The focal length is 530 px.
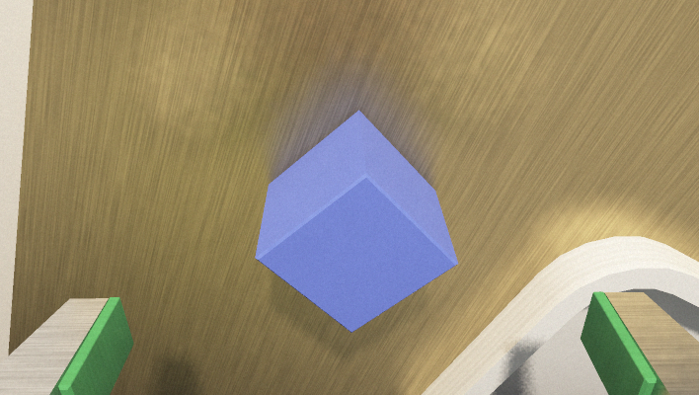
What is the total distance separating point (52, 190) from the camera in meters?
0.141

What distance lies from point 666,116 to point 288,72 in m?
0.096

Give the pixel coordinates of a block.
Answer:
(353,226)

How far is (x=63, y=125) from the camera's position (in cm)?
13.1

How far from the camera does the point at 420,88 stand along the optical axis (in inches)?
5.08

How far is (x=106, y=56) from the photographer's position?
12.3 cm

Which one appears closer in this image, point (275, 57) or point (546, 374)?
point (275, 57)

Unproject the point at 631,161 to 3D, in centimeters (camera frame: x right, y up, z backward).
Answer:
(7.6, 1.0, -14.2)

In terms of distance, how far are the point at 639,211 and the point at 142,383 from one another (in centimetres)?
16.8

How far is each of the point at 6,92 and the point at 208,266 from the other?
0.067 meters

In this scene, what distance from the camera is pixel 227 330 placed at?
171 millimetres

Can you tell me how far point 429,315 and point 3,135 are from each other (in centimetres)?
13.0

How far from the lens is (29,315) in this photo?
16.5 centimetres

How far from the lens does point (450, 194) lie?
14.6 centimetres

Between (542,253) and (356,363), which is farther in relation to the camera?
(356,363)

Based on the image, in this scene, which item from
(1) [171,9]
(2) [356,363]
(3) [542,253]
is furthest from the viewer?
(2) [356,363]

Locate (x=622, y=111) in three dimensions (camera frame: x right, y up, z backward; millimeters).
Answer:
(69, 22, -134)

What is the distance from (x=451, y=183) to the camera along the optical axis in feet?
0.472
